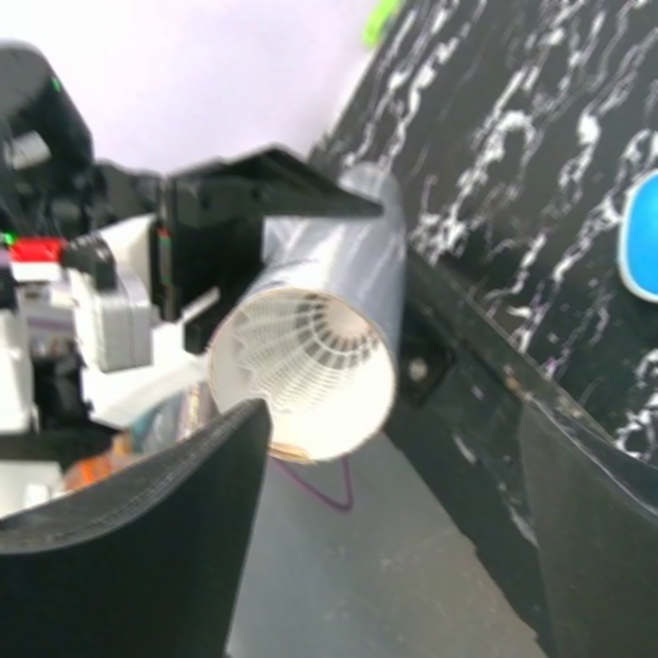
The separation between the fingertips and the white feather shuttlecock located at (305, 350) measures 119 millimetres.
